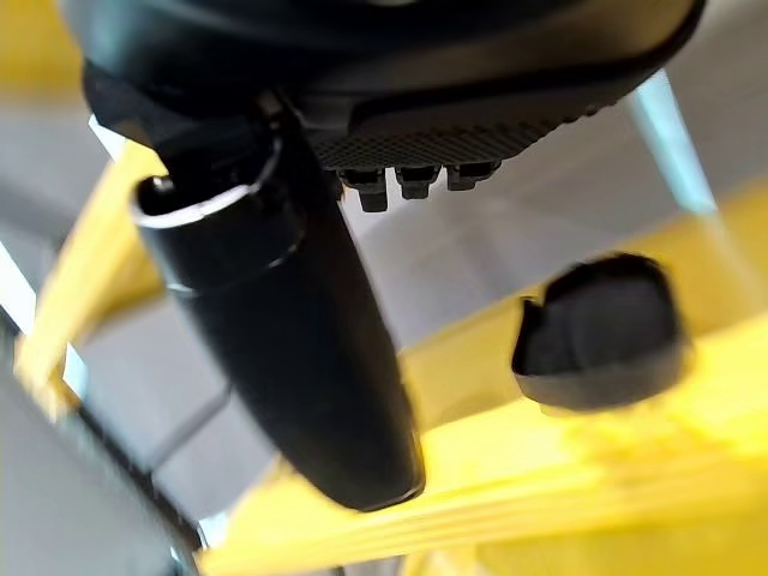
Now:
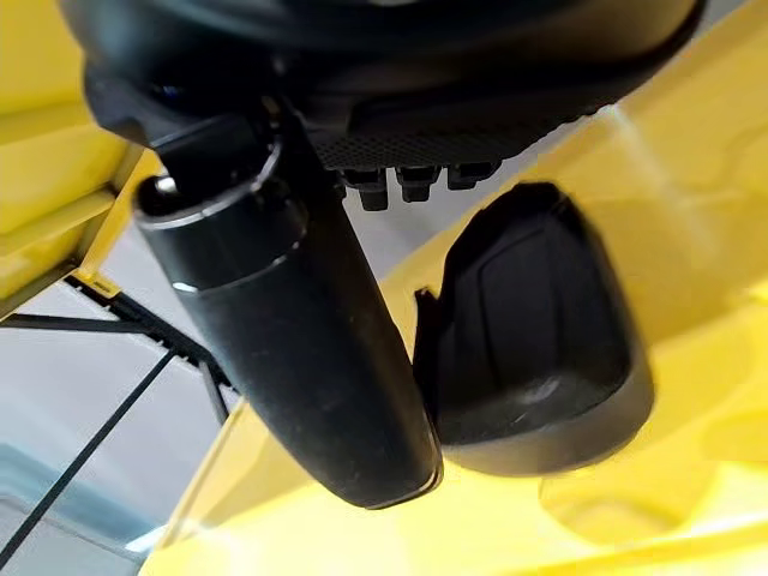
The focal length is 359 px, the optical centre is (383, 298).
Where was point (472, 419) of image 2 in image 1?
[567, 358]
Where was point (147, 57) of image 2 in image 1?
on the gripper
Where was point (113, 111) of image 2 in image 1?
on the gripper
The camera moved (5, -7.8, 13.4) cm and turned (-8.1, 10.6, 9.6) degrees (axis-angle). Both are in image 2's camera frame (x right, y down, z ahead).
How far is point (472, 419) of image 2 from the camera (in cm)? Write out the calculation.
Match in image 1: (567, 358)
Lens distortion: small
Without the rotation = (567, 358) rotated by (8.1, -10.6, -9.6) degrees = (491, 281)
Disparity in y = 281 - 419 = -138 px
Pixels from centre = 281 - 298 = -17 px
Depth = (focal length * move down - pixels from centre * move ahead) / disparity = (359 * (-7.8) - (-17) * 13.4) / (-138) = (-2800.2 - (-227.8)) / (-138) = -2572.4 / (-138) = 18.6 cm
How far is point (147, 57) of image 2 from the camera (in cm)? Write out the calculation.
Match in image 1: it moves with the camera, so can't triangulate
Depth ~ 4.6 cm
